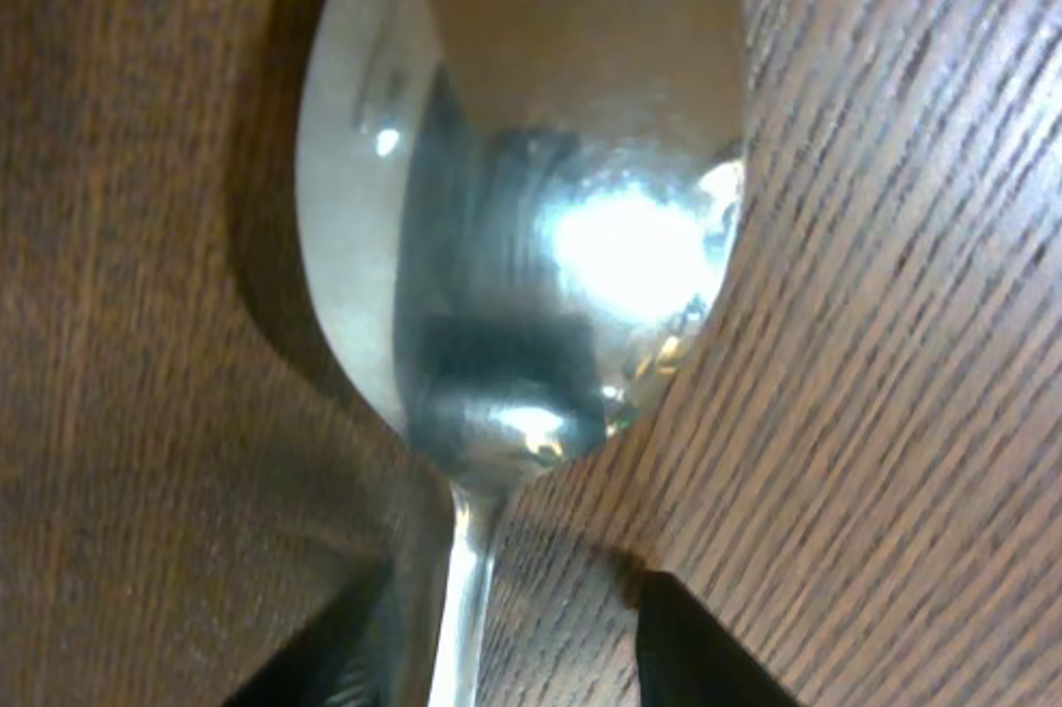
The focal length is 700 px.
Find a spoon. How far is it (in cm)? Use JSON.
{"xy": [521, 121], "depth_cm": 6.2}
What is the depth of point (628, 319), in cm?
6.8
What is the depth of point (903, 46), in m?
0.071
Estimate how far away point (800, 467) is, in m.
0.091
